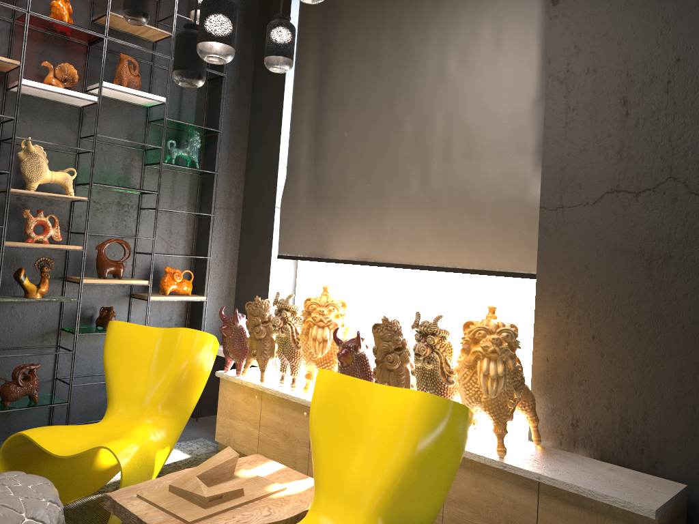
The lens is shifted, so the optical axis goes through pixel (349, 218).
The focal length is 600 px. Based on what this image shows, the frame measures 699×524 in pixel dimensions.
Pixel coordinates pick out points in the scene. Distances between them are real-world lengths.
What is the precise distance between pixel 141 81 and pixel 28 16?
962mm

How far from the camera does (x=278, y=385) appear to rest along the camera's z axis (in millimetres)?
3717

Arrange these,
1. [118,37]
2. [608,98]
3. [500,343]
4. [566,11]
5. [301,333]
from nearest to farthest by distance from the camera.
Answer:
[500,343] → [608,98] → [566,11] → [301,333] → [118,37]

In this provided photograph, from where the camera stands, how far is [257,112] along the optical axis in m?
5.06

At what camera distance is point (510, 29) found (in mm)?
3478

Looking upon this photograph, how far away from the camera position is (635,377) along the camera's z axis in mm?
2631

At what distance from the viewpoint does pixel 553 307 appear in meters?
2.91

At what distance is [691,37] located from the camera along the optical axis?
8.55 feet

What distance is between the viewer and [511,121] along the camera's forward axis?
3.41 meters

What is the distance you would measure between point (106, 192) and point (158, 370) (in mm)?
1661

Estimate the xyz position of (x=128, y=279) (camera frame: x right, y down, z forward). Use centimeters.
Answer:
(-161, 45, 440)

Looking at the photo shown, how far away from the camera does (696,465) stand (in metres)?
2.44

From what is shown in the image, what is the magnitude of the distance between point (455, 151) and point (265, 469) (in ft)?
6.77

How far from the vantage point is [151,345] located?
343 cm

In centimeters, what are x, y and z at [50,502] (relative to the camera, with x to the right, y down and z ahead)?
(-118, 112, 239)

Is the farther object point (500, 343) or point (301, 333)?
point (301, 333)

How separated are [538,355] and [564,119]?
45.8 inches

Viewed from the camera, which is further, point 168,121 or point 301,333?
point 168,121

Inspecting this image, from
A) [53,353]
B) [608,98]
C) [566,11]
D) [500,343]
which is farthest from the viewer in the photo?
[53,353]

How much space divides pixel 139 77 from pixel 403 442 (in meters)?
3.49

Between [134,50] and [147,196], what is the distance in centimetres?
111

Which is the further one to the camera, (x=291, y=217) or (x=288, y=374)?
(x=291, y=217)

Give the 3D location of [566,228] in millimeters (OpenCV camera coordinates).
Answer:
(1044, 51, 2908)
